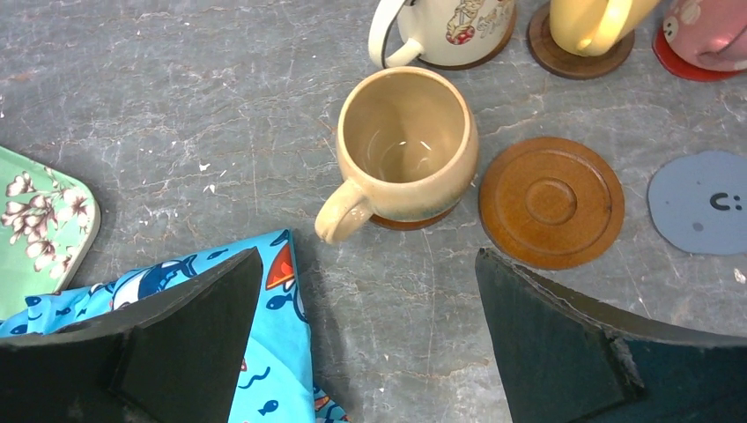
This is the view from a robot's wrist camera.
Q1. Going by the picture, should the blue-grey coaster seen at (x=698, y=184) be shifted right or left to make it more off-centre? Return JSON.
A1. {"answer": "right"}

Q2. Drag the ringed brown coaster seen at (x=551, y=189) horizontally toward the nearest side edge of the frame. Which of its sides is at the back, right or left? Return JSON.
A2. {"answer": "left"}

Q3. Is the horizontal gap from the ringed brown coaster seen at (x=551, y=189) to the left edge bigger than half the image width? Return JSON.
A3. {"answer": "yes"}

